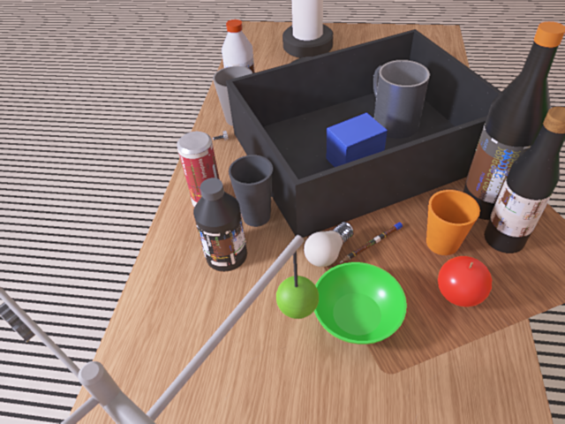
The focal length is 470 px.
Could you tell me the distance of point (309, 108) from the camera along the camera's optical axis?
3.150 ft

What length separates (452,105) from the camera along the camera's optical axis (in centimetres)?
90.2

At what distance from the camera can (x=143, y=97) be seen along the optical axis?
222.1 cm

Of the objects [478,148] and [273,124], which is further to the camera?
[273,124]

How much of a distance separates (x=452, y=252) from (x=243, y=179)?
0.338 meters

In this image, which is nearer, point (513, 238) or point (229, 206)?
point (229, 206)

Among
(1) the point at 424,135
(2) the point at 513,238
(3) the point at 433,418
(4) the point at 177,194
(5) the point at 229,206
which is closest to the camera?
(3) the point at 433,418

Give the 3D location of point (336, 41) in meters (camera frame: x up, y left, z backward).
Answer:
(0.421, -0.134, -1.168)

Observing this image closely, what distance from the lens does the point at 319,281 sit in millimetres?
648

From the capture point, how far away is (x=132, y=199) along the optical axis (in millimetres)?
1766

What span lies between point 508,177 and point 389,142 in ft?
0.925

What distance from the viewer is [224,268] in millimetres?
706

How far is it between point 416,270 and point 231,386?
12.20 inches

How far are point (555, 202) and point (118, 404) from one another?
1.746 meters

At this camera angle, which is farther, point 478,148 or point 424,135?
point 424,135

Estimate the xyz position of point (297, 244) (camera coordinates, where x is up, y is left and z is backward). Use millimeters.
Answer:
(-26, -12, -380)

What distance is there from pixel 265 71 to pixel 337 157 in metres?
0.210

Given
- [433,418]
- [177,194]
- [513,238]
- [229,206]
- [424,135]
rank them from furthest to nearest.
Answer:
[424,135]
[177,194]
[513,238]
[229,206]
[433,418]

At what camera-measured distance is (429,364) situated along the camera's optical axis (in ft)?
1.969

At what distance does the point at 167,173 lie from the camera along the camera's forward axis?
1.853m

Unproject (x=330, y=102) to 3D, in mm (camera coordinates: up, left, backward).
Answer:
(226, -99, -972)

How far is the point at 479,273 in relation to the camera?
2.020ft

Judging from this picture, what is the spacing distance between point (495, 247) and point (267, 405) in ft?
1.341
